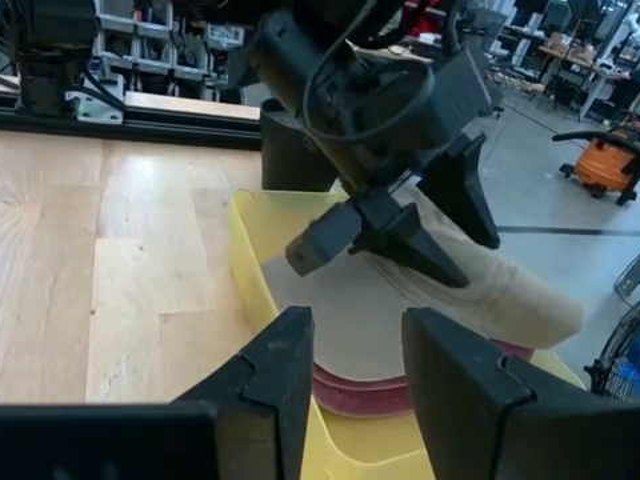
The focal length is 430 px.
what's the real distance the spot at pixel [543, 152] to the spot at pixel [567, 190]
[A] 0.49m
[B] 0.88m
B
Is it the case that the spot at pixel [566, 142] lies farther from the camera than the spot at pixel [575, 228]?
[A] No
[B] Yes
B
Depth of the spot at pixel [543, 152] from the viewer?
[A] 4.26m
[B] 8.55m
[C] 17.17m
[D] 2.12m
A
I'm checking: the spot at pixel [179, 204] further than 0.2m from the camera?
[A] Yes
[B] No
A
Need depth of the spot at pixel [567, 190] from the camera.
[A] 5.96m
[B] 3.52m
B
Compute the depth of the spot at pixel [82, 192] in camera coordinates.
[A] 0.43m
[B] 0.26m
A
